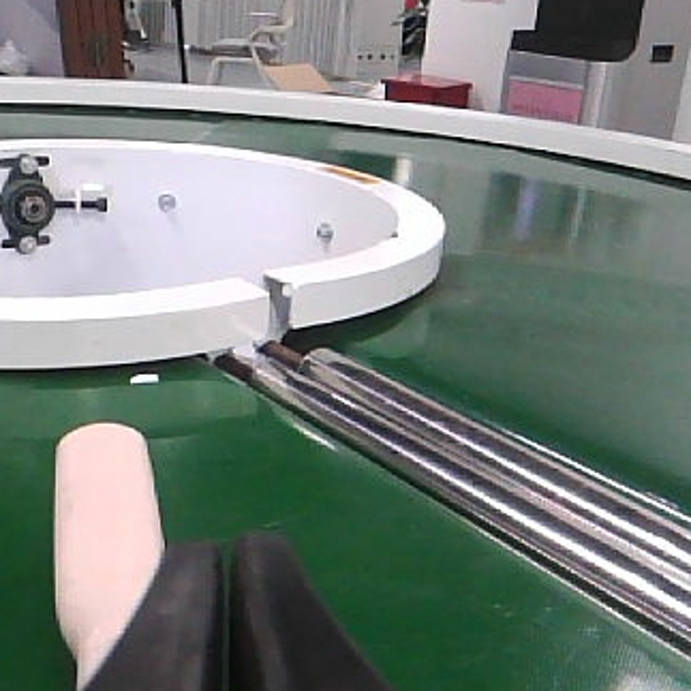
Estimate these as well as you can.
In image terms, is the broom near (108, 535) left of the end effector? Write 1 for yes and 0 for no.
1

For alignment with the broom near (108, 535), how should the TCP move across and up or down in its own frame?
left by 1.5 inches, down by 4.7 inches

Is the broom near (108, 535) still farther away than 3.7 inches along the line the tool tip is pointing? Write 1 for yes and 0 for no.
1

